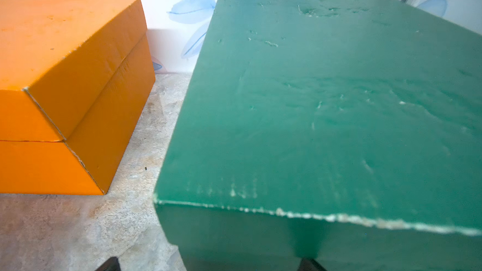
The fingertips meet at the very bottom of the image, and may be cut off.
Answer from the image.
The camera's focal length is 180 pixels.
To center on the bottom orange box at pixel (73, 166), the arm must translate left.
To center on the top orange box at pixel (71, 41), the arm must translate left.
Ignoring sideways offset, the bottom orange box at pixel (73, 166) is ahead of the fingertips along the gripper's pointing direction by 8.1 cm.
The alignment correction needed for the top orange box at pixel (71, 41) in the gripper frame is 12.4 cm left and 10.4 cm up.
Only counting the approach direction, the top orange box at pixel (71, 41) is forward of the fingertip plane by 12.1 cm.
